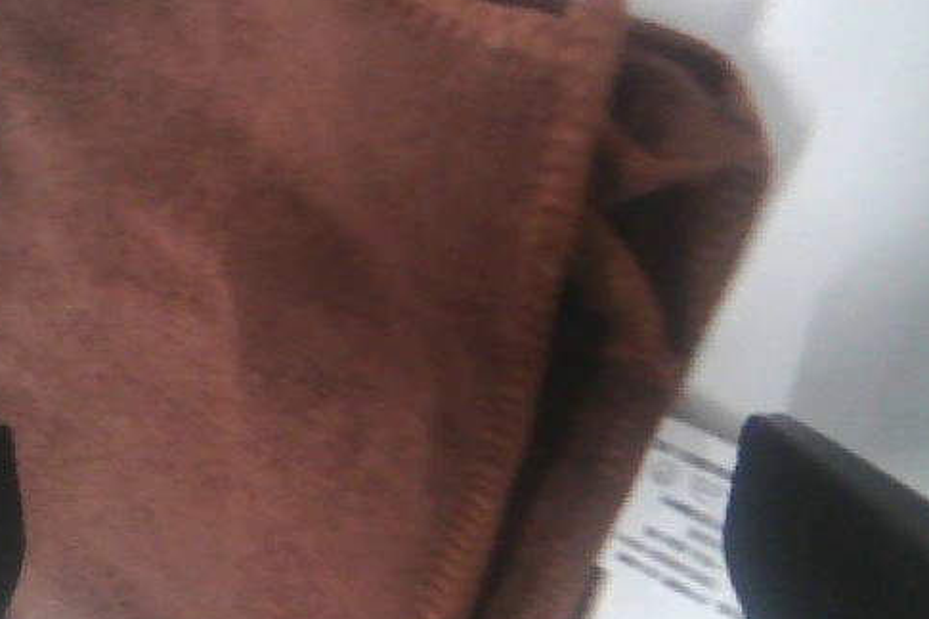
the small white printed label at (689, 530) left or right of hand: right
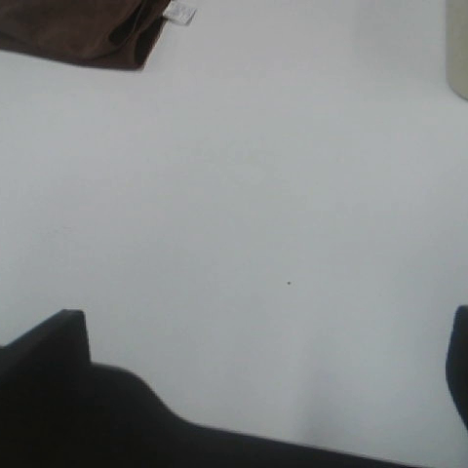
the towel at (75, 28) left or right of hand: left
